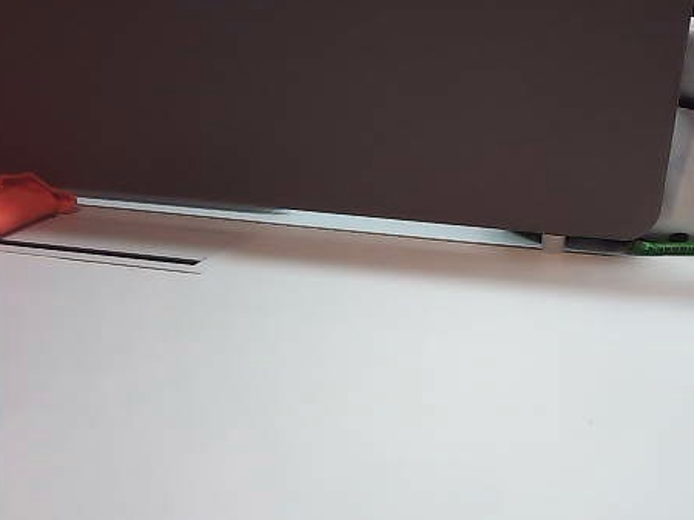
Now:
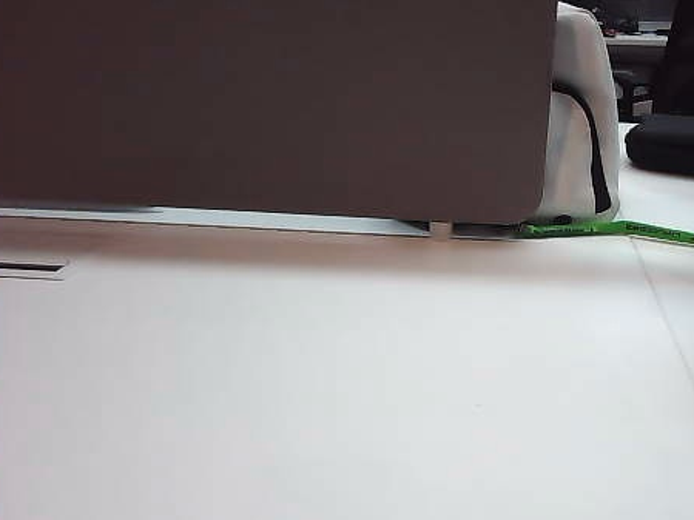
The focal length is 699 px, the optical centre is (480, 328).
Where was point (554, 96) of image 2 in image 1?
[680, 111]
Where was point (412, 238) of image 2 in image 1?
[524, 249]
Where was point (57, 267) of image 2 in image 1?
[196, 261]
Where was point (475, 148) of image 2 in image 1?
[595, 163]
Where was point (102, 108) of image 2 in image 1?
[244, 115]
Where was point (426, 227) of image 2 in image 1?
[538, 239]
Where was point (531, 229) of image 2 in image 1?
[646, 245]
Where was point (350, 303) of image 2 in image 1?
[464, 310]
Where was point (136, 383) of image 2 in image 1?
[265, 374]
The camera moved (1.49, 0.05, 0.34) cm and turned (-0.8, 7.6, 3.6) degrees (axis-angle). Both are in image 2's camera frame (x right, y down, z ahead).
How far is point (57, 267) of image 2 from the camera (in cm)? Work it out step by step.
Same point in image 1: (196, 261)
Lens distortion: small
Without the rotation = (196, 261) rotated by (0.8, -7.6, -3.6) degrees = (76, 269)
Disparity in x = 76 − 57 = 19 px
Pixels from centre = 76 − 480 = -404 px
Depth = (focal length × move right − pixels from centre × move ahead) / disparity = (699 × 1.49 − (-404) × 0.34) / 19 = (1041.51 − (-137.36)) / 19 = 1178.87 / 19 = 62.0 cm
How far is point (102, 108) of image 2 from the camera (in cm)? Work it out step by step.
Same point in image 1: (244, 115)
Lens distortion: small
Without the rotation = (244, 115) rotated by (0.8, -7.6, -3.6) degrees = (119, 111)
Disparity in x = 119 − 102 = 17 px
Pixels from centre = 119 − 480 = -361 px
Depth = (focal length × move right − pixels from centre × move ahead) / disparity = (699 × 1.49 − (-361) × 0.34) / 17 = (1041.51 − (-122.74)) / 17 = 1164.25 / 17 = 68.5 cm
